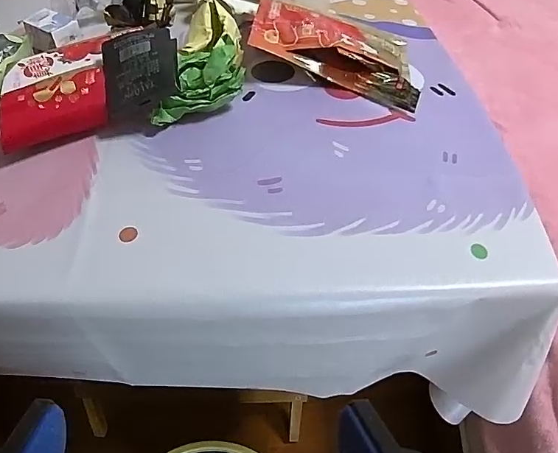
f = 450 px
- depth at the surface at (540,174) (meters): 0.54
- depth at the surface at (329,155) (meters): 0.33
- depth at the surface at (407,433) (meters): 0.78
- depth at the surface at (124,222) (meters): 0.29
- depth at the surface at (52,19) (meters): 0.45
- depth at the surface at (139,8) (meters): 0.42
